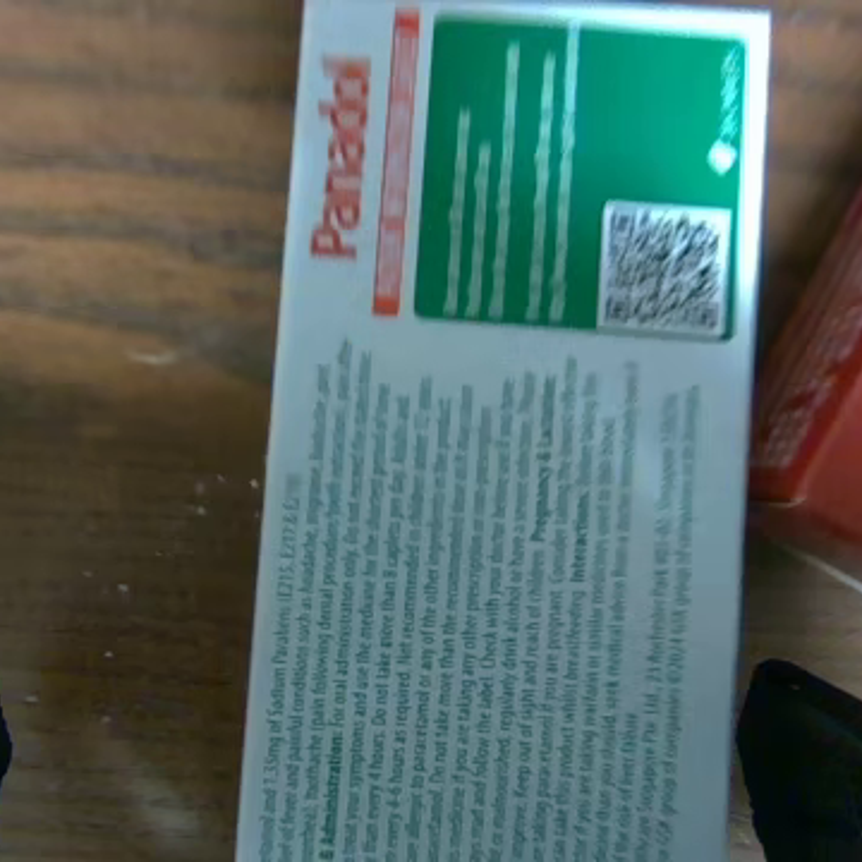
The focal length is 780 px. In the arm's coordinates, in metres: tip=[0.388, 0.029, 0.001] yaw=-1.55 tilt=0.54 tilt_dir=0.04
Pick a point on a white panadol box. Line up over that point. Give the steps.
White panadol box: at (499, 587)
Where the gripper would land: (346, 708)
Error right in the image ≈ 0.016 m
Error up in the image ≈ 0.017 m
Image right, in the arm's axes = (cos(yaw), sin(yaw)) = (cos(-1.55), sin(-1.55)) = (0.021, -1.000)
Image up, in the arm's axes = (-sin(yaw), cos(yaw)) = (1.000, 0.021)
Move = error right * image right + error up * image up = 0.016 * (0.021, -1.000) + 0.017 * (1.000, 0.021) = (0.017, -0.016) m
Target = tip + move = (0.388, 0.029) + (0.017, -0.016) = (0.405, 0.013) m
Distance to move = sqrt(0.017^2 + (-0.016)^2) = 0.023 m
Already lined up (within 0.02 m)? 0.023 >= 0.02, so no
